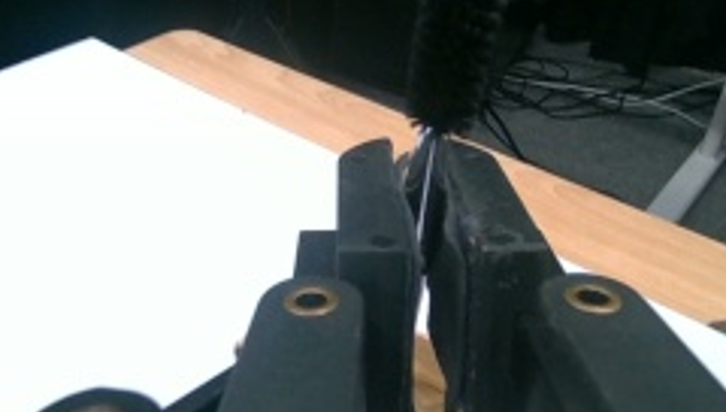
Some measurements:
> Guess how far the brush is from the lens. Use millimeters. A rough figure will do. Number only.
90
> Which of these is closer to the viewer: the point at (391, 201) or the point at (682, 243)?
point at (391, 201)
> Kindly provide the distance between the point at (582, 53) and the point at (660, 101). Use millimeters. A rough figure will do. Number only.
336
